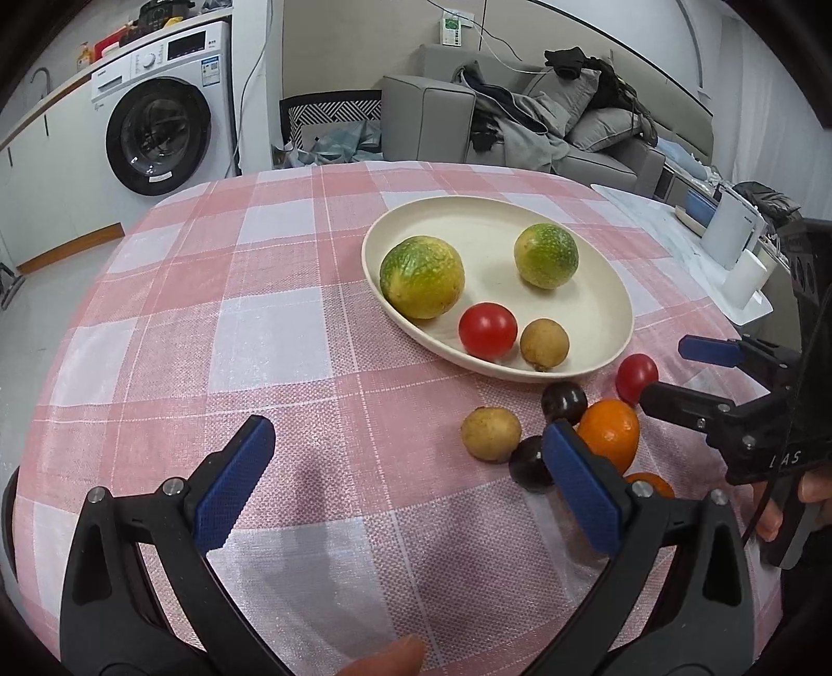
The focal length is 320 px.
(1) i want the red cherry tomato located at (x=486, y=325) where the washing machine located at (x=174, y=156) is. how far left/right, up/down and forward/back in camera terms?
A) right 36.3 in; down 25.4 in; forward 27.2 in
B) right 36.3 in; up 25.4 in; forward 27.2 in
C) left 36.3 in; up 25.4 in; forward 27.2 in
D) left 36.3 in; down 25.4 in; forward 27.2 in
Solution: C
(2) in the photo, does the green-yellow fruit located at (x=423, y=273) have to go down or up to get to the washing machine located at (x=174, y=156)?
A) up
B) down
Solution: A
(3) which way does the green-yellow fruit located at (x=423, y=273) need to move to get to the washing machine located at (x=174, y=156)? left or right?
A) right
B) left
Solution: B
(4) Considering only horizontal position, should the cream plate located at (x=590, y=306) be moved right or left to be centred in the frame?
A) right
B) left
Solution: B
